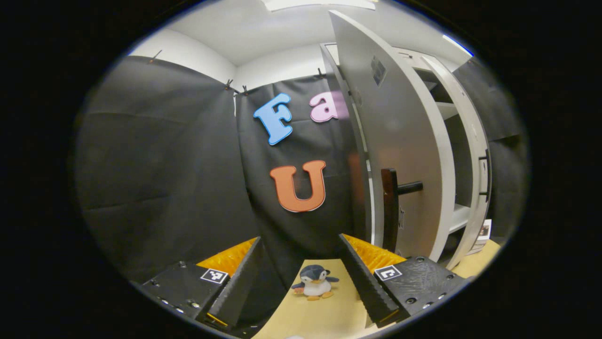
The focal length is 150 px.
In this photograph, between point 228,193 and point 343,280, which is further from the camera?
point 228,193

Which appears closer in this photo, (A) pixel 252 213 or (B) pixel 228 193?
(B) pixel 228 193

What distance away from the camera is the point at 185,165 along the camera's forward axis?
1.681 ft

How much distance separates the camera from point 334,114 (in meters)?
0.82

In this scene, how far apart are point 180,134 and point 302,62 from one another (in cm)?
107.6

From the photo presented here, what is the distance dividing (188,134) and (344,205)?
3.051 feet

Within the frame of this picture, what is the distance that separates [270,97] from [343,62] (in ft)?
2.34

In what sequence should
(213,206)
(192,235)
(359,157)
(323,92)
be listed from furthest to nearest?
1. (323,92)
2. (213,206)
3. (192,235)
4. (359,157)

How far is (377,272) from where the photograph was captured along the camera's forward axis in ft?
0.21

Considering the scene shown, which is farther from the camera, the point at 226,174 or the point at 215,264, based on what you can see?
the point at 226,174

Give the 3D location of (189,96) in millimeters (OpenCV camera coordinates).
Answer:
(-561, -430, 511)

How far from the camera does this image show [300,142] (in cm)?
86.7

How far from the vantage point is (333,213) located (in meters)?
0.84

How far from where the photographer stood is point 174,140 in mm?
462

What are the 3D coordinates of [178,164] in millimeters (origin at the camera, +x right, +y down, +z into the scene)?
(-517, -36, 481)

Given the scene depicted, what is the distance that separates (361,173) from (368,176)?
2.1cm

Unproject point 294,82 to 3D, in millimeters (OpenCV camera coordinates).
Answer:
(-40, -687, 857)

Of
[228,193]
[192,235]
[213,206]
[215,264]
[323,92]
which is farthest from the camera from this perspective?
[323,92]

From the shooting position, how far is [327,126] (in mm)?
834

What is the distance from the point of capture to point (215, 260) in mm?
85

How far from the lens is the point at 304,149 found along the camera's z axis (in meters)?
0.86

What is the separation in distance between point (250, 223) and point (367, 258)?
2.811ft

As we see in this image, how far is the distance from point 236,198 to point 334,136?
0.68 m
